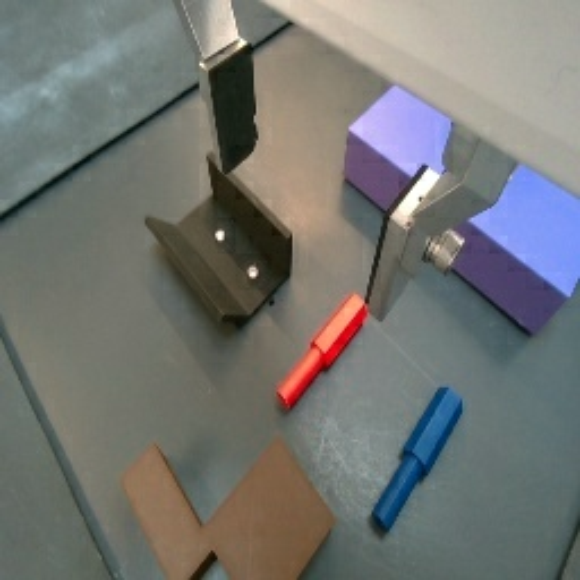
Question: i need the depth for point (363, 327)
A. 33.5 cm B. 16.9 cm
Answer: A

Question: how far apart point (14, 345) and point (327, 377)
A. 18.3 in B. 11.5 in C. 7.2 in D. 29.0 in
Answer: B

